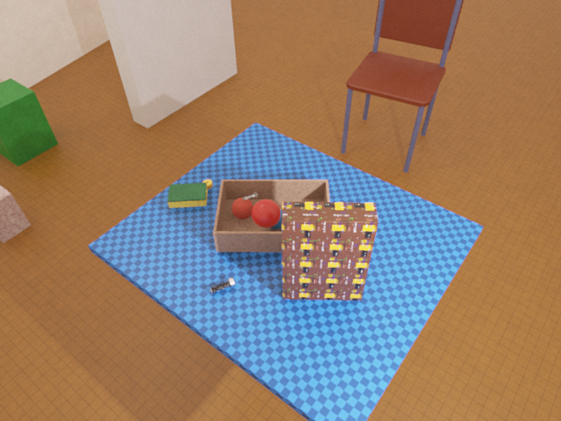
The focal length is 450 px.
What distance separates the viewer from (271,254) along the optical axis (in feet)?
3.833

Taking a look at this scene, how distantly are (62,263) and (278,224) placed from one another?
1.394m

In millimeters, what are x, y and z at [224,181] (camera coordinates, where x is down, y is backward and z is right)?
(-82, -1256, -159)

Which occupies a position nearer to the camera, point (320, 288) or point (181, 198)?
point (320, 288)

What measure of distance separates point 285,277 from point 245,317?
0.139 metres

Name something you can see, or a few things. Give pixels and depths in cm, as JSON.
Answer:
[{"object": "bolt", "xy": [223, 285], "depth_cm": 108.2}, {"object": "box", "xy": [327, 249], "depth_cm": 93.0}, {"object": "sponge", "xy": [187, 195], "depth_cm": 128.1}]

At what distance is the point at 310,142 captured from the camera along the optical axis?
8.958ft

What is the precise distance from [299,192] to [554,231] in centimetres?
160.7

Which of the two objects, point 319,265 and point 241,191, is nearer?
point 319,265

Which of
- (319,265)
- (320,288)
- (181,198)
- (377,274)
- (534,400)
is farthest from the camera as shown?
(534,400)

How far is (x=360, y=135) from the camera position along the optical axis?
2.768 meters

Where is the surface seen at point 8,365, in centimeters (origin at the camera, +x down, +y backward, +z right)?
(61.4, -176.4, -107.7)

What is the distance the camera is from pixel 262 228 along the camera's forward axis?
1.227 metres

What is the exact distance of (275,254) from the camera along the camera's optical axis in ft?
3.832

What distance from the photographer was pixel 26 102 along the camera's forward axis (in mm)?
2473

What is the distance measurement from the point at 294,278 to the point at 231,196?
1.281ft

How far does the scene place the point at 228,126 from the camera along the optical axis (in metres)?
2.851

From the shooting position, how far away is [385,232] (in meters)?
1.215
